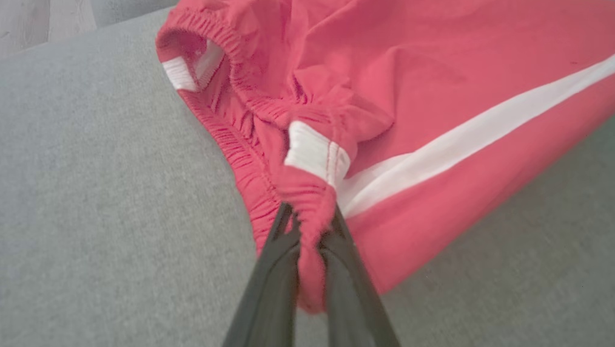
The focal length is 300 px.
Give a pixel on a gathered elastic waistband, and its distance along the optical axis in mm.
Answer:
(235, 59), 160 mm

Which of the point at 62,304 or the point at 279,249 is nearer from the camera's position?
the point at 279,249

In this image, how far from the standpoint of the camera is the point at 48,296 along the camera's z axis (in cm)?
14.0

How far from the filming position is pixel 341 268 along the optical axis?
71 millimetres

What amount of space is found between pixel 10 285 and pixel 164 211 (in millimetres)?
84

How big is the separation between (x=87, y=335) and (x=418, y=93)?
8.26 inches

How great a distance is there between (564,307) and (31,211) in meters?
0.286

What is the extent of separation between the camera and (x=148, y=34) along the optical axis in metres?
0.258

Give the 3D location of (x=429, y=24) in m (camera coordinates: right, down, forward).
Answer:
(0.084, -0.102, 0.199)

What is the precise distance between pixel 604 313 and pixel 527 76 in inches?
5.22

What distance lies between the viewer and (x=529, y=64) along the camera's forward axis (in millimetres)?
179

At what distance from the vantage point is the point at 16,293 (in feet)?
0.464

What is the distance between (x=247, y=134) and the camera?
0.162 meters

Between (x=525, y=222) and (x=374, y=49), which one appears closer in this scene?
(x=525, y=222)

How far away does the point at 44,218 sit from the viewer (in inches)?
6.38

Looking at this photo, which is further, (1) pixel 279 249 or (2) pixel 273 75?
(2) pixel 273 75

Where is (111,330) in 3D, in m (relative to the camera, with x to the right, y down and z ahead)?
(-0.089, 0.071, 0.132)

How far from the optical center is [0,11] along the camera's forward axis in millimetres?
1022
